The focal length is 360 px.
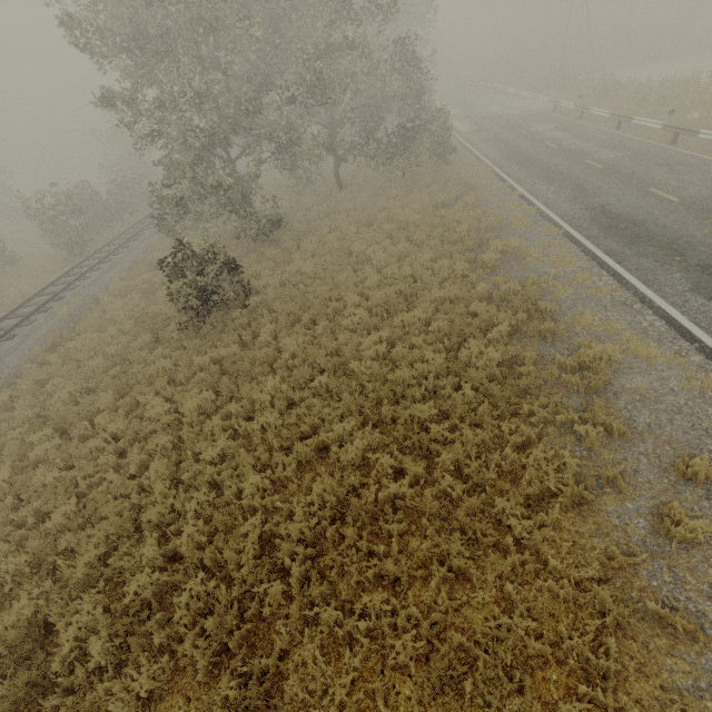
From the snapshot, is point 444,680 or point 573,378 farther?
point 573,378

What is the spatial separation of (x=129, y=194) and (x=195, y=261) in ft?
77.2

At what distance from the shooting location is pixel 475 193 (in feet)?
56.3

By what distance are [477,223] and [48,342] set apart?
17.6m

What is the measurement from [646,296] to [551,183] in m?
9.67

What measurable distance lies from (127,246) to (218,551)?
21289 mm

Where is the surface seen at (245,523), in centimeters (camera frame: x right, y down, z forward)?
(-195, 294, 626)

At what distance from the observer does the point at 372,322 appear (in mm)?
10727

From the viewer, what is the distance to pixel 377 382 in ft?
27.7

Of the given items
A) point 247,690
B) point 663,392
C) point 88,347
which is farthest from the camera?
point 88,347

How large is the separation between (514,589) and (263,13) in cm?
2101

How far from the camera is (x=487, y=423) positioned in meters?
7.41

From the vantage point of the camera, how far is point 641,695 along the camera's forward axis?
161 inches

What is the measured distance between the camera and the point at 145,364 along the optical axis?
11.4 meters

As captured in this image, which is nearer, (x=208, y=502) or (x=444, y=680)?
(x=444, y=680)

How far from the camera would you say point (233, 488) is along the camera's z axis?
23.1ft

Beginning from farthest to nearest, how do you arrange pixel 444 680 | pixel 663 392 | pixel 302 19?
pixel 302 19, pixel 663 392, pixel 444 680

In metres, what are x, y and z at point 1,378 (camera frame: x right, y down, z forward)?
(-12.22, 0.79, 12.28)

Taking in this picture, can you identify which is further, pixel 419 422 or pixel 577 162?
pixel 577 162

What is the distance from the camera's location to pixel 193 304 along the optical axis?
36.9ft

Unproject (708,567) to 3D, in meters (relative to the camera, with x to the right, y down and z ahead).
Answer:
(4.67, 2.81, 4.72)
